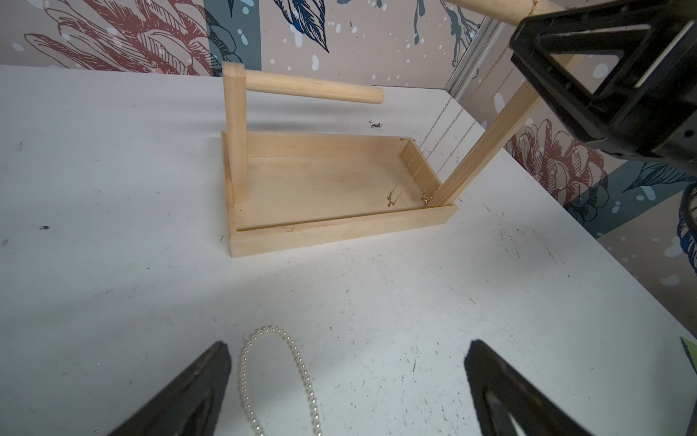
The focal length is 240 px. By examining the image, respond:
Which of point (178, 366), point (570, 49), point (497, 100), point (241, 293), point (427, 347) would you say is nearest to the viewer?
point (570, 49)

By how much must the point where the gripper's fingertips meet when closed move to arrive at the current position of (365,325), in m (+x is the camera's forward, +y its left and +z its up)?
(0.162, -0.020, -0.060)

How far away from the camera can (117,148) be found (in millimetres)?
291

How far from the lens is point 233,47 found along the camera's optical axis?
0.439 meters

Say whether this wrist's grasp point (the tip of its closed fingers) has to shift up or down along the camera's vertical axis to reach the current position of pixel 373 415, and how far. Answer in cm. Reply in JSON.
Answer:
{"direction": "down", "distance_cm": 11.5}

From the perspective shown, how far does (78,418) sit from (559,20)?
0.385 metres

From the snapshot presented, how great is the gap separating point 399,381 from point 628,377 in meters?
0.330

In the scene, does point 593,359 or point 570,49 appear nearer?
point 570,49

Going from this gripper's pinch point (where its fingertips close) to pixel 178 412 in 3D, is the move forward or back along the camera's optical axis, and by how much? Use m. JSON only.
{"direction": "back", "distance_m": 0.028}

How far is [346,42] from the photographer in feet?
1.721

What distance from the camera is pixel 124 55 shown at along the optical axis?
1.247ft

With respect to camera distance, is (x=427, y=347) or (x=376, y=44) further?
(x=376, y=44)

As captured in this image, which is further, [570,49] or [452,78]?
[452,78]

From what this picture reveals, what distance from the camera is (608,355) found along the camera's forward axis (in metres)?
0.329

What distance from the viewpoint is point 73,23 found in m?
0.335

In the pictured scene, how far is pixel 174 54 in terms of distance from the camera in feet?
1.337

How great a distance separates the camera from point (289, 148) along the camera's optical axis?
1.171 feet

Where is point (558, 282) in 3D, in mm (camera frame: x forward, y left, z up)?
(383, -332, -102)

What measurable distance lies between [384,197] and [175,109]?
1.082ft

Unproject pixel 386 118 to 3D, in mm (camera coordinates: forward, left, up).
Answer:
(517, -83, 187)

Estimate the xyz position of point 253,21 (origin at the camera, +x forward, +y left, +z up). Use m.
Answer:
(0.425, 0.162, 0.312)

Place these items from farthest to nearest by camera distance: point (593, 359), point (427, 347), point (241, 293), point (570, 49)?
point (593, 359)
point (427, 347)
point (241, 293)
point (570, 49)

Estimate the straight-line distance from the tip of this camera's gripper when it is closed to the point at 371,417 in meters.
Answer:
0.166

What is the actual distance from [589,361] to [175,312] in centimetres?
48.3

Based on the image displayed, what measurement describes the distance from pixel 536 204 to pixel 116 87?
0.744 metres

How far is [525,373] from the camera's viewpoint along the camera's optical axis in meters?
0.279

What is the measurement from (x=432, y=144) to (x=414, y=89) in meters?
0.219
